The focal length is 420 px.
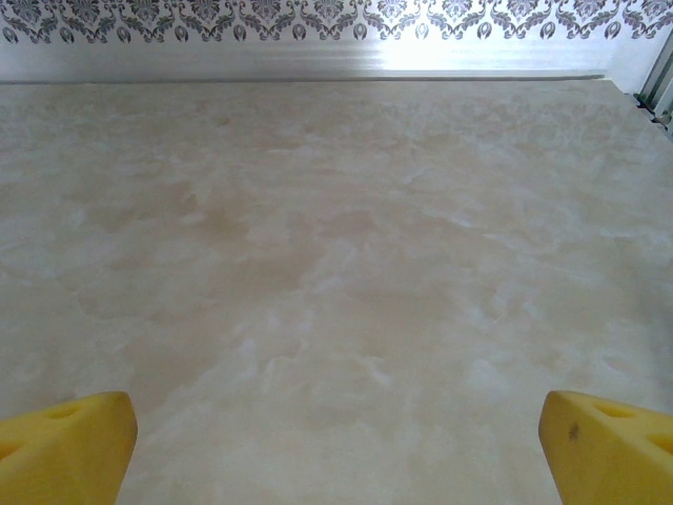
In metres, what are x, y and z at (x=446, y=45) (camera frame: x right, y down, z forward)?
(0.109, -0.209, 0.407)

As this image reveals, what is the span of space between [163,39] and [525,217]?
0.386 metres

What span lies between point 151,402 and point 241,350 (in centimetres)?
4.5

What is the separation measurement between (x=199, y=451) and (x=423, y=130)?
288 mm

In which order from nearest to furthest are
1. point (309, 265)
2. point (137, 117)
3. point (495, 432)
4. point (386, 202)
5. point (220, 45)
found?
point (495, 432), point (309, 265), point (386, 202), point (137, 117), point (220, 45)

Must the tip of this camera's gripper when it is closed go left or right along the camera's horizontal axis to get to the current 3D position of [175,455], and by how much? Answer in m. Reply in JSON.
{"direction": "left", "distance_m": 0.068}

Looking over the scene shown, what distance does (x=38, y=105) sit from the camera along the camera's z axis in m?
0.400

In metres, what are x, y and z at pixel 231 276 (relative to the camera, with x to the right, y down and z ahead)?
(-0.061, 0.011, 0.239)

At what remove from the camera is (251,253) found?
0.252 meters

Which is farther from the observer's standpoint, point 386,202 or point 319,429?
point 386,202

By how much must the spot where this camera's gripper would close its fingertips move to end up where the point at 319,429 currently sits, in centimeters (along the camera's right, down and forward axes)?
(-0.8, 3.8, 8.3)

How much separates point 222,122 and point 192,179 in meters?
0.085

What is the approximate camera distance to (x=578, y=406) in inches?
3.21

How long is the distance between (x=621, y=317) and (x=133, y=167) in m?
0.340

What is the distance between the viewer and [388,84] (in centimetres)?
41.2

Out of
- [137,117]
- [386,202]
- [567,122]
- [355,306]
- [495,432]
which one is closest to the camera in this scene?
[495,432]

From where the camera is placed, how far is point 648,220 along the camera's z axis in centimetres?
26.3

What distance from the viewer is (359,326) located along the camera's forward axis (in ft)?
0.696

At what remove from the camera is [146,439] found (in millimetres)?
175

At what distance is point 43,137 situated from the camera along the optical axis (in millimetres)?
357

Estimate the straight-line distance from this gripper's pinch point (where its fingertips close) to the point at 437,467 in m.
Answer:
0.095

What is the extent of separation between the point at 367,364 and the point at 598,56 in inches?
16.06

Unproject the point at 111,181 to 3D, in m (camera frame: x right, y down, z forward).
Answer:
(-0.169, -0.057, 0.308)

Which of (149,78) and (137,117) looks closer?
(137,117)

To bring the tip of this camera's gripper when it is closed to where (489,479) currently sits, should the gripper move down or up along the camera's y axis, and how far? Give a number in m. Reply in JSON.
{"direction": "down", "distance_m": 0.052}

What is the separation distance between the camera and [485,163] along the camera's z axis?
0.313 meters

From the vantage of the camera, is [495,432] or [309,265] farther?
[309,265]
